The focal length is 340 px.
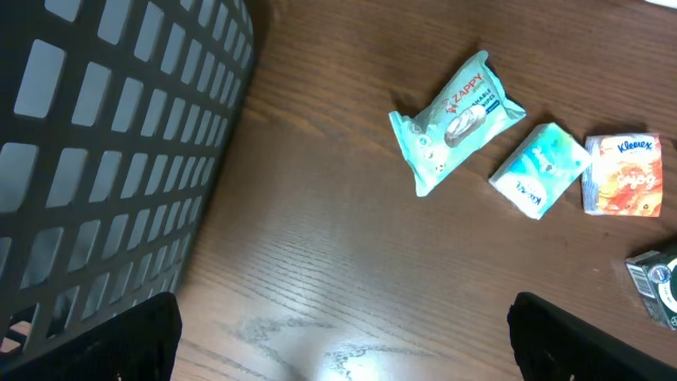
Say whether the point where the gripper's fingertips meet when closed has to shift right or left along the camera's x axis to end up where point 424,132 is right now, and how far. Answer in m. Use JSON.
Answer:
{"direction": "right", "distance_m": 0.073}

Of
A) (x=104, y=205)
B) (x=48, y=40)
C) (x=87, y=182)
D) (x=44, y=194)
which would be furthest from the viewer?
(x=104, y=205)

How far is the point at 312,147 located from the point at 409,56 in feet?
0.428

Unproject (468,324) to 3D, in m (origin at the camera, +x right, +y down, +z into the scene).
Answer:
(0.126, 0.133, 0.340)

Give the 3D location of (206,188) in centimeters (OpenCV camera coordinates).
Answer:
(-13.2, -0.2, 33.8)

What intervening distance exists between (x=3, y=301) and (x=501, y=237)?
352 millimetres

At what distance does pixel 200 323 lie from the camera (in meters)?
0.362

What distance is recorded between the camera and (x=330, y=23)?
34.0 centimetres

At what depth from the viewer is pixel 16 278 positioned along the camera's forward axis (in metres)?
0.135

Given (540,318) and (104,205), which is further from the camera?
(104,205)

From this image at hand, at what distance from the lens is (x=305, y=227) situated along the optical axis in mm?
349

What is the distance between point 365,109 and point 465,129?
98mm

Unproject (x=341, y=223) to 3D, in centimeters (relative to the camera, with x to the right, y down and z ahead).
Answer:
(0.0, 3.3, 34.6)

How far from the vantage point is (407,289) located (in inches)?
13.53

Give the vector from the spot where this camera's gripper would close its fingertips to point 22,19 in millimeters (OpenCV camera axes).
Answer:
(-95, -85, 8)

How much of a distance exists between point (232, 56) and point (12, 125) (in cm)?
18.8

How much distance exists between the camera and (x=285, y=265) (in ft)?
1.156

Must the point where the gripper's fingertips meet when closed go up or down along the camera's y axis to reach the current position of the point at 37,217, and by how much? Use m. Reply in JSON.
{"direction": "up", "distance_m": 0.023}

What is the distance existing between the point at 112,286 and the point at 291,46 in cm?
26.0

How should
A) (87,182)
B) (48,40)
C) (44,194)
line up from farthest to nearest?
1. (87,182)
2. (44,194)
3. (48,40)

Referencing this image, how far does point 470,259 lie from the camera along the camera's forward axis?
0.338 meters

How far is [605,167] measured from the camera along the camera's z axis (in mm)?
296

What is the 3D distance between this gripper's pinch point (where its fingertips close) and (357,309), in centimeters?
26.8

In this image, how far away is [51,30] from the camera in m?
0.113

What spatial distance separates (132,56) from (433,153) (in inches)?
9.08

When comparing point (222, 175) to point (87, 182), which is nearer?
point (87, 182)

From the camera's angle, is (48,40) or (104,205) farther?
(104,205)
